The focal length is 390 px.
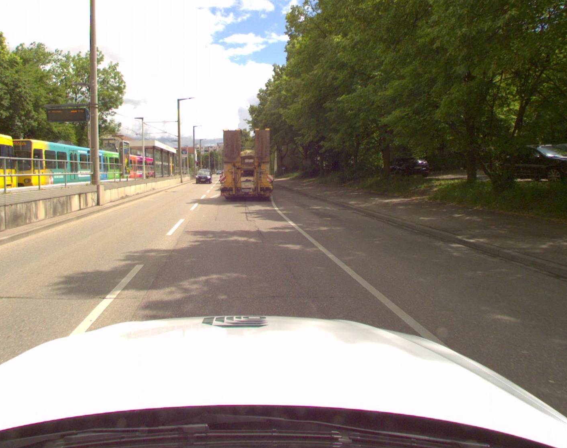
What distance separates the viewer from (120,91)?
45.7 m

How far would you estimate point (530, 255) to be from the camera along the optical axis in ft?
23.1

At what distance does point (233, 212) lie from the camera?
13895 mm

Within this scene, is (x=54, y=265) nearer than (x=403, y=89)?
Yes

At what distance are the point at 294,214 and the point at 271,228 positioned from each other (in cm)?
318

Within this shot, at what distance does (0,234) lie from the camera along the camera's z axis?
7.96m

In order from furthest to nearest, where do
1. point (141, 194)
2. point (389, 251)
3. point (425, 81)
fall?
point (141, 194)
point (425, 81)
point (389, 251)

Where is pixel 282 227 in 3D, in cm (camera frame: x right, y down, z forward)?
(-9, 6, 1059)

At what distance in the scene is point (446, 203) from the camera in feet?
47.4

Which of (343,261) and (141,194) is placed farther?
(141,194)

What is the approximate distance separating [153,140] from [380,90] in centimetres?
1797

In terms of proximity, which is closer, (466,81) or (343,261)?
(343,261)

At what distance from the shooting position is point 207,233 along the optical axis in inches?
371

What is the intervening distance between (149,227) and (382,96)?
9.09 m

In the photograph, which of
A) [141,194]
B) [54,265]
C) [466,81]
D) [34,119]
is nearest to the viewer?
[54,265]

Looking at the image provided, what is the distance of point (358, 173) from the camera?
28591mm

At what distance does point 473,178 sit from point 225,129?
34.0 feet

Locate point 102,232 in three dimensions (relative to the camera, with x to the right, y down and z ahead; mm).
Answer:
(-4475, 217, 9210)

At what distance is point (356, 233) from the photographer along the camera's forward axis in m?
9.54

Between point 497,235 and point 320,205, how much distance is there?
8.54 metres

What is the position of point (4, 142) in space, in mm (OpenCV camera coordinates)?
(-13633, -3836, 17013)

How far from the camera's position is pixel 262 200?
63.5 feet

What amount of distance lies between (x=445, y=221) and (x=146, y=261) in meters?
7.67
